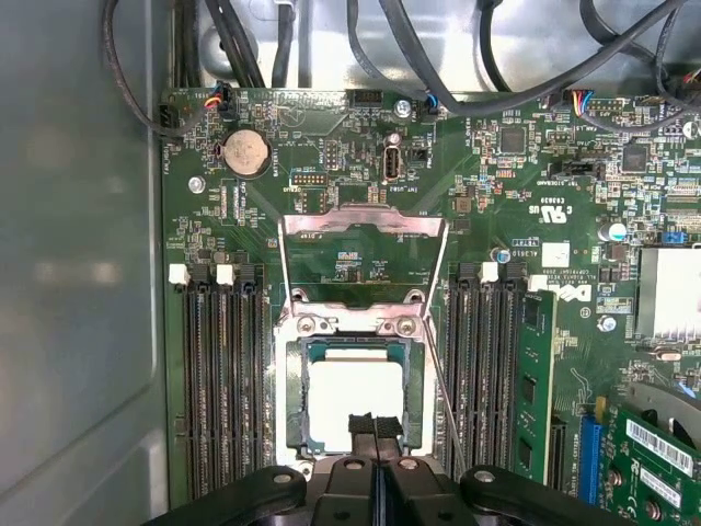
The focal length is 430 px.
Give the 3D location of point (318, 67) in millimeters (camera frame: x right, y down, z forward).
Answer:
(-16, -99, 212)

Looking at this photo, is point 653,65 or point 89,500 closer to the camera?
point 89,500

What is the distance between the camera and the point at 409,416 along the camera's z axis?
0.21m

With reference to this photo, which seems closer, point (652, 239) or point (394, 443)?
point (394, 443)

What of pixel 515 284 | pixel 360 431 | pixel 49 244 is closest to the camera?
pixel 49 244

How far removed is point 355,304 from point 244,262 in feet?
0.18

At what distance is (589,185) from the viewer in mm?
204

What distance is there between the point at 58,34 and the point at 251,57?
0.09 meters

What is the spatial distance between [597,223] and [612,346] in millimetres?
61

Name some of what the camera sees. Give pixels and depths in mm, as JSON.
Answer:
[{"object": "round coin battery", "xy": [246, 153], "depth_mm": 195}, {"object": "cpu", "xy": [354, 397], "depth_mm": 200}, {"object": "green motherboard", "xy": [527, 164], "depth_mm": 203}]

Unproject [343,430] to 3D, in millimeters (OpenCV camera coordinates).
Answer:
(-3, 75, 200)

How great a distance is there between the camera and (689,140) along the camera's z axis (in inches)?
7.99

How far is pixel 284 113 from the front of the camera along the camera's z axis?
7.86 inches

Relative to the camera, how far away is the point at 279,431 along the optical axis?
20.9 cm

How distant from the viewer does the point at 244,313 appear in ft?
0.67

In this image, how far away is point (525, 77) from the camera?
212mm

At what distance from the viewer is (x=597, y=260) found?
0.21m

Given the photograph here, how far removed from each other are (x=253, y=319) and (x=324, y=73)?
0.12 meters
